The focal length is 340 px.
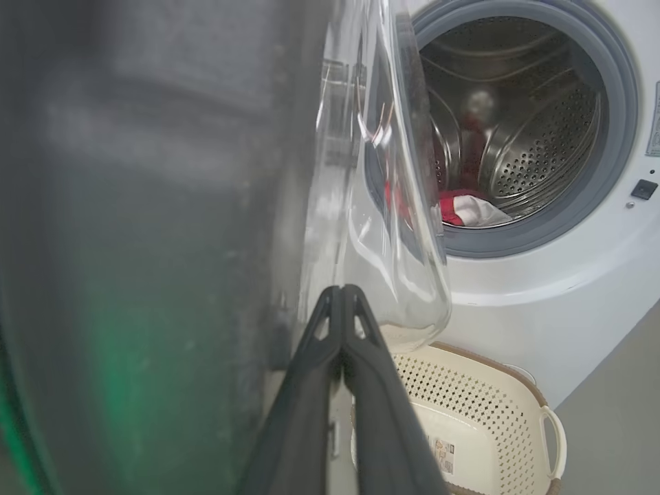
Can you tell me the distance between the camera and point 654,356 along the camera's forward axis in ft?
2.564

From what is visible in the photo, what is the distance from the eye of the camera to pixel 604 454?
0.570 metres

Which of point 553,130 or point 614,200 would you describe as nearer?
point 614,200

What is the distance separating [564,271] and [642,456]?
17.36 inches

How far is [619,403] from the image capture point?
659mm

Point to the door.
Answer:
(106,207)

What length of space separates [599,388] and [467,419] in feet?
1.130

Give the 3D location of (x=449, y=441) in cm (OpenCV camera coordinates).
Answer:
(20.7, 33.7, 57.0)

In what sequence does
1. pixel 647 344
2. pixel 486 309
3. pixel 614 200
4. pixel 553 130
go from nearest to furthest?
pixel 614 200
pixel 486 309
pixel 553 130
pixel 647 344

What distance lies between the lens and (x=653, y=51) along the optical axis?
0.307m

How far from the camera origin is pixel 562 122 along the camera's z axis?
0.621m

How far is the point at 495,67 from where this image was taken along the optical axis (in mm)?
611

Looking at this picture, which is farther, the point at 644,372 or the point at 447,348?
the point at 644,372

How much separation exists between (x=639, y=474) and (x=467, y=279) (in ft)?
1.564

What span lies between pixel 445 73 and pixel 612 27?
0.380 m

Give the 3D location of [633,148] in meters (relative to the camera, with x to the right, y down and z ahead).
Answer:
(0.351, -0.114, 0.359)

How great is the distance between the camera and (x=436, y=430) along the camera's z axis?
23.01 inches

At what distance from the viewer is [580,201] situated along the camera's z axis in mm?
407
